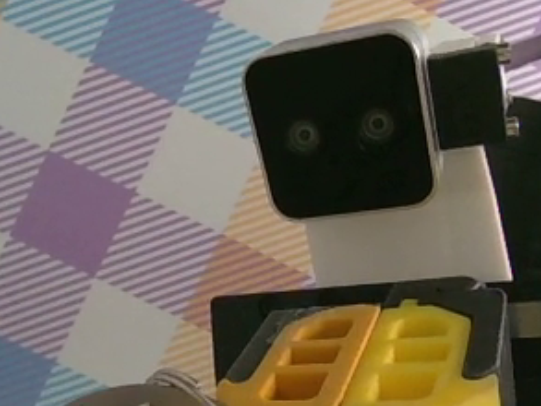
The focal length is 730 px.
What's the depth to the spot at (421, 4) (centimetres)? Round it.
67

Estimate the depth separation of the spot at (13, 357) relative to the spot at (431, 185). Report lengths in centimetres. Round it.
51

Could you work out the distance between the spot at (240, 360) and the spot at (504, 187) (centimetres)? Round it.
13

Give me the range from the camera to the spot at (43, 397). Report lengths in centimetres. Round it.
68

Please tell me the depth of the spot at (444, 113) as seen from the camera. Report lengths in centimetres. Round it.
17

